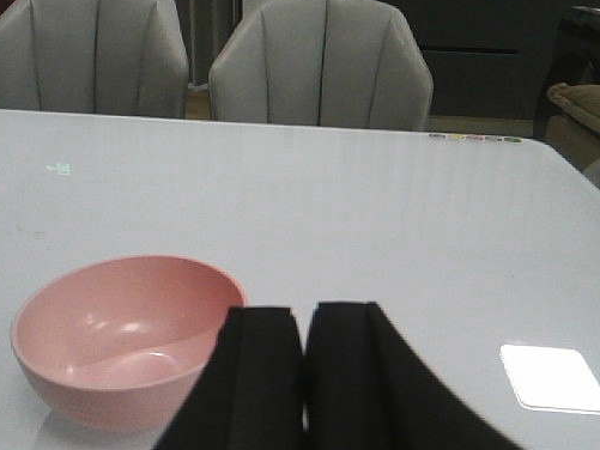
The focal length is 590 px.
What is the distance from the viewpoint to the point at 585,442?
1.194ft

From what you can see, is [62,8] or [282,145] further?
[62,8]

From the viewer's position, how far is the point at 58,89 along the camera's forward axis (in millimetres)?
1348

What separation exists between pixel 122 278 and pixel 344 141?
513 millimetres

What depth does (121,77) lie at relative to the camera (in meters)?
1.339

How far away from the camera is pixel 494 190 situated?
0.711 meters

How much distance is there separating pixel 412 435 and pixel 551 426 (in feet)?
1.123

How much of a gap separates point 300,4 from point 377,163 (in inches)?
26.12

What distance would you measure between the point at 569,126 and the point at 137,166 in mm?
1216

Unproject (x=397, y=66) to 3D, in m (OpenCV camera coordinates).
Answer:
(0.204, -0.333, 1.225)

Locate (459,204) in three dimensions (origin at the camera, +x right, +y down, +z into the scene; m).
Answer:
(0.180, -0.024, 0.670)

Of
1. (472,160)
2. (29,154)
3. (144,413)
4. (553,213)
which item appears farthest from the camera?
(472,160)

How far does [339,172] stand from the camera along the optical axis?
741mm

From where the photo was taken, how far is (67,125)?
864 millimetres

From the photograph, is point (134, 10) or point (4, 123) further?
point (134, 10)

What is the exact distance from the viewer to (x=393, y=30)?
1.246 metres

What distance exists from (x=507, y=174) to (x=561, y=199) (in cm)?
8.3

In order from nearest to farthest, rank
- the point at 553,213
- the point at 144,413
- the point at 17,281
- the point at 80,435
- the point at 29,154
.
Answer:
the point at 144,413, the point at 80,435, the point at 17,281, the point at 553,213, the point at 29,154

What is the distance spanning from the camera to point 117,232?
22.38 inches

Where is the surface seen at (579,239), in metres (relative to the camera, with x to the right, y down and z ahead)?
(0.281, 0.014, 0.605)

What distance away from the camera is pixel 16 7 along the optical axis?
1284mm

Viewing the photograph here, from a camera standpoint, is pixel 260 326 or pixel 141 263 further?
pixel 141 263

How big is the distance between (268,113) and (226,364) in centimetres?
124.6
